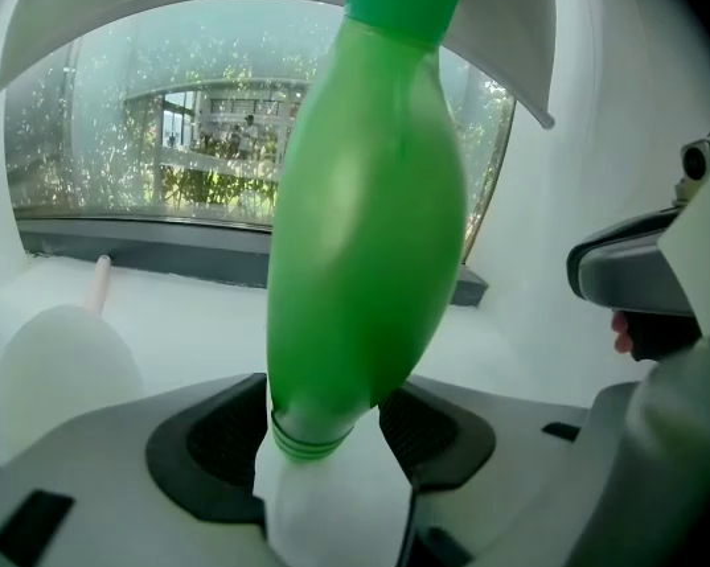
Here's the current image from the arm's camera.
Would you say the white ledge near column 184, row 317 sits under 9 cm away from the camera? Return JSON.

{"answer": false}

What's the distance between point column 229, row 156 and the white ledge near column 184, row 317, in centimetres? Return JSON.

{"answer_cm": 27.2}

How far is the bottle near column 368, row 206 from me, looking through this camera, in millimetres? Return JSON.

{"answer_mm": 36}

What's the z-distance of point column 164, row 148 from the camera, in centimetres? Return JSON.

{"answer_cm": 22.8}

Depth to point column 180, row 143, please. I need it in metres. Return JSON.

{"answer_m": 0.233}

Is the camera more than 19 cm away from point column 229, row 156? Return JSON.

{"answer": true}

